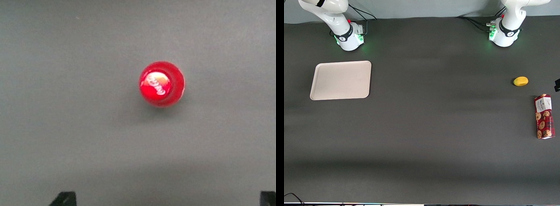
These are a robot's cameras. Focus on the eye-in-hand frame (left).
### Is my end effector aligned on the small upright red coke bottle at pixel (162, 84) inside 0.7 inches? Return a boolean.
False

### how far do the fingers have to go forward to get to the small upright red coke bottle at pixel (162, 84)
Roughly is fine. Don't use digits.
Six inches

